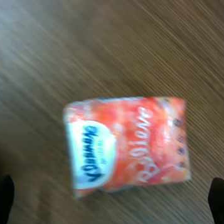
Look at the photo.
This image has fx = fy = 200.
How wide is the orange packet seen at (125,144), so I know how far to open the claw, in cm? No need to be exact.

I'd put it at 5 cm.

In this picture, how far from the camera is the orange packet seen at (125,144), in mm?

Estimated at 114 mm.

